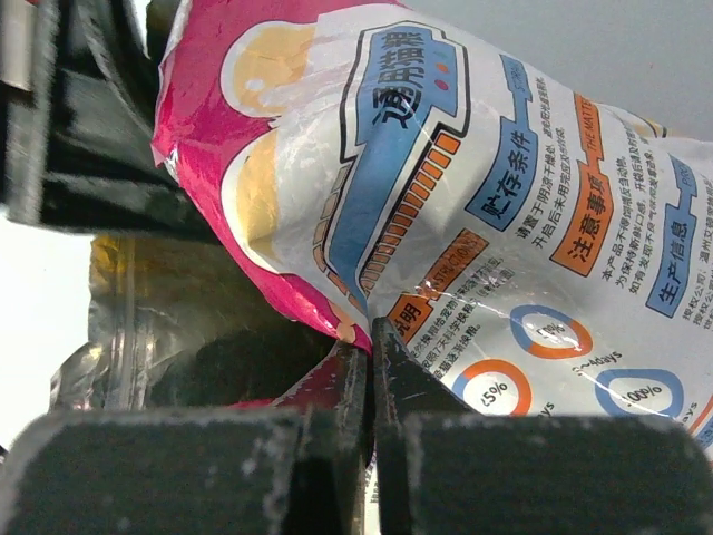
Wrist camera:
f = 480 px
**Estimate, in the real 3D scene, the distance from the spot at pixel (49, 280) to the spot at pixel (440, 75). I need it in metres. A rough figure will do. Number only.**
0.39

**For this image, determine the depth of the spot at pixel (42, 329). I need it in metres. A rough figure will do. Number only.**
0.40

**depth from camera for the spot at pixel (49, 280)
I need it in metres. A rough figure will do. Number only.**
0.40

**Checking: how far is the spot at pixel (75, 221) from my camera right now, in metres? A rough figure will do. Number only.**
0.19

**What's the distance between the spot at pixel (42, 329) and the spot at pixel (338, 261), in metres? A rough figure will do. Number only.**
0.38

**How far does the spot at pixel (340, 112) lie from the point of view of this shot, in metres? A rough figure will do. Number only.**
0.12

